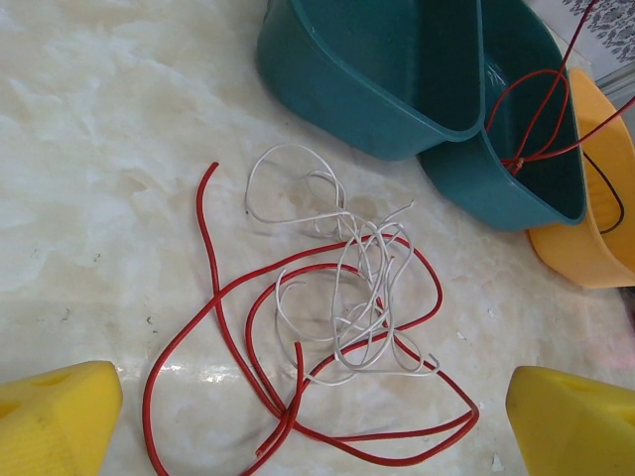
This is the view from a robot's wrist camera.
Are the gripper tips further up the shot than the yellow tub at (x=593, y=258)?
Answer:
No.
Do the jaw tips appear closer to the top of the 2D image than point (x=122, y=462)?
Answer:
Yes.
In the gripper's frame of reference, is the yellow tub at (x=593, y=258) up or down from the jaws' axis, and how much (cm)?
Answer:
Go 10.2 cm down.
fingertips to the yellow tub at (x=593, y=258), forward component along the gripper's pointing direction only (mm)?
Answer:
Looks like 253 mm.
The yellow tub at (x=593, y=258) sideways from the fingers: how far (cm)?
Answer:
Looks like 26.4 cm right.
